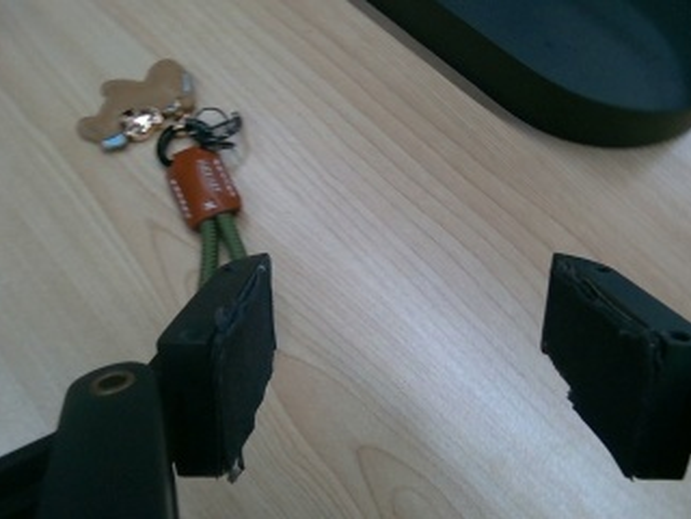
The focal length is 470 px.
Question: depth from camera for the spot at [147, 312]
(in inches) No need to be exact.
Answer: 8

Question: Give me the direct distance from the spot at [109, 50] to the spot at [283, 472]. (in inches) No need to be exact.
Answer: 9

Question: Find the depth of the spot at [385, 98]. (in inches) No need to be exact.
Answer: 9

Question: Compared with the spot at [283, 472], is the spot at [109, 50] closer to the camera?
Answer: no

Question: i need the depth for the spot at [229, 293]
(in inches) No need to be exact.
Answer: 3

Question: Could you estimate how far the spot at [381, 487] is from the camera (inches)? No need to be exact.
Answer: 7

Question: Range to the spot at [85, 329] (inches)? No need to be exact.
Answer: 8

